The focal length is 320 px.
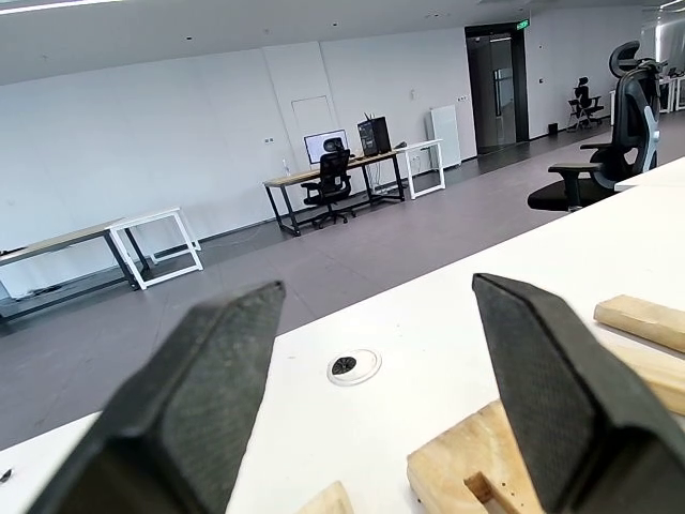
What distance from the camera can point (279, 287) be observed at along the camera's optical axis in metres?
0.097

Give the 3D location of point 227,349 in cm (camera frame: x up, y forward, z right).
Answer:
(-1.5, 6.6, -2.6)

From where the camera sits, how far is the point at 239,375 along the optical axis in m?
0.070

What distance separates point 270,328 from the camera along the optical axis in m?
0.088

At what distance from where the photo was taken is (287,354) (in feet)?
1.301

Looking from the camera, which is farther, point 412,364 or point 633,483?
point 412,364

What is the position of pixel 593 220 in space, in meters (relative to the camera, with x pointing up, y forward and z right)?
(0.096, 0.575, 0.427)

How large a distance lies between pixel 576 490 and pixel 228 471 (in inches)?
2.55

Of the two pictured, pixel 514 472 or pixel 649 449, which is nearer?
pixel 649 449

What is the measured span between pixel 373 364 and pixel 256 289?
11.49 inches

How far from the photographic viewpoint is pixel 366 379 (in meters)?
0.334

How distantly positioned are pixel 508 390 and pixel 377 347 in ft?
0.998

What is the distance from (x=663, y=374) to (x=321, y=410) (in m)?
0.278

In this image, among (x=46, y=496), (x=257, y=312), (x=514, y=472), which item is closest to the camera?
(x=46, y=496)

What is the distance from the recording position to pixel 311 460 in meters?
0.261

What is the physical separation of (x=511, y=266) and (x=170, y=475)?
0.505m

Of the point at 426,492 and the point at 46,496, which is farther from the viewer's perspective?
the point at 426,492

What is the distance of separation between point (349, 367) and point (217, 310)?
305mm

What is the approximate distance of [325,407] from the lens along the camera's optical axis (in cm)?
31.2

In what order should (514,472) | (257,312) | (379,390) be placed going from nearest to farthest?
(257,312), (514,472), (379,390)

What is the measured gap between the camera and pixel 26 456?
0.338 meters

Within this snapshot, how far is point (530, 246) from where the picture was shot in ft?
1.727

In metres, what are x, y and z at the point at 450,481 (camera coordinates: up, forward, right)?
(-0.123, 0.193, 0.058)
